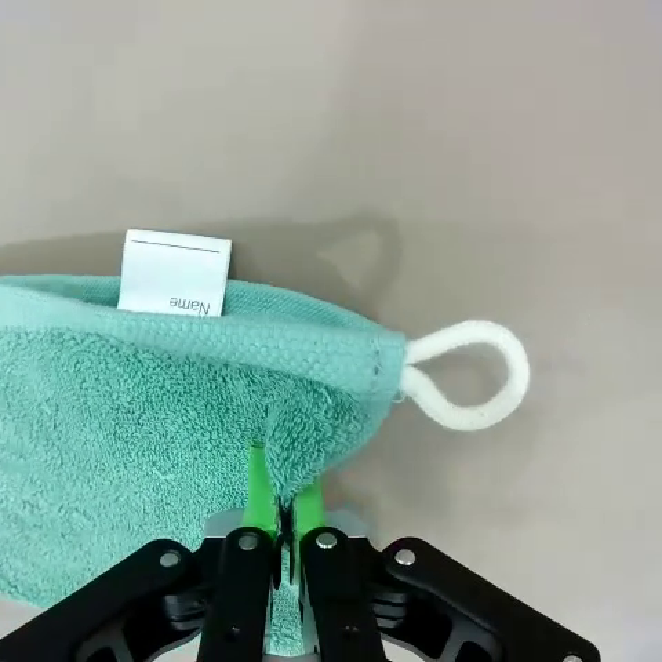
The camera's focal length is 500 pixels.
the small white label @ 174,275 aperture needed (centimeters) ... 2.2
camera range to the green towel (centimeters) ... 15.8
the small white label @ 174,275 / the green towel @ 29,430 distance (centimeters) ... 7.9
